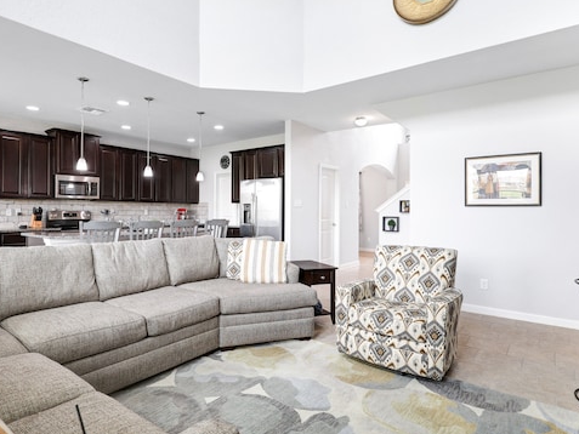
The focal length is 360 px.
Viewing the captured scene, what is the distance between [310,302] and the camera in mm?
3224

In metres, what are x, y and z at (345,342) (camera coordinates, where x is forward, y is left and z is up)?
(2.86, -0.41, -0.95)

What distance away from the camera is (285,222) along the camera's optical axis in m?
5.92

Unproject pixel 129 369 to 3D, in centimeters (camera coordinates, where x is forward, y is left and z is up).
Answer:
(223, 101, -95)

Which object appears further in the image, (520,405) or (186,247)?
(186,247)

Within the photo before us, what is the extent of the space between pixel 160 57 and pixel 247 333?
2.86m

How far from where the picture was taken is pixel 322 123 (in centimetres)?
599

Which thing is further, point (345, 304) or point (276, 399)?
point (345, 304)

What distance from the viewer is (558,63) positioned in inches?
149

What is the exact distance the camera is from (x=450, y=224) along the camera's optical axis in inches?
182

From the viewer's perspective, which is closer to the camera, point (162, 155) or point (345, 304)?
point (345, 304)

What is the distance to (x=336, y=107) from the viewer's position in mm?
5060

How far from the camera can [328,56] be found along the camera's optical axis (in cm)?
416

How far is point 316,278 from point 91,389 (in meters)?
2.36

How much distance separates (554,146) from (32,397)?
4782 millimetres

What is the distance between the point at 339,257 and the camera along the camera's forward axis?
721cm

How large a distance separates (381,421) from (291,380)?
2.09 ft

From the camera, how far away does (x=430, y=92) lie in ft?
15.0

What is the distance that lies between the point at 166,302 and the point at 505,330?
3.24 meters

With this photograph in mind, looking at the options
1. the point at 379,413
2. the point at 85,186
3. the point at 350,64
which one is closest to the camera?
the point at 379,413

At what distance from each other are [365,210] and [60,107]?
795 centimetres

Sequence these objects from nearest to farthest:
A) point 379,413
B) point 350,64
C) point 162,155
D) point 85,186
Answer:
point 379,413, point 350,64, point 85,186, point 162,155

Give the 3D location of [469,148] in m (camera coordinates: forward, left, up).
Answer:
(4.47, -2.08, 0.81)
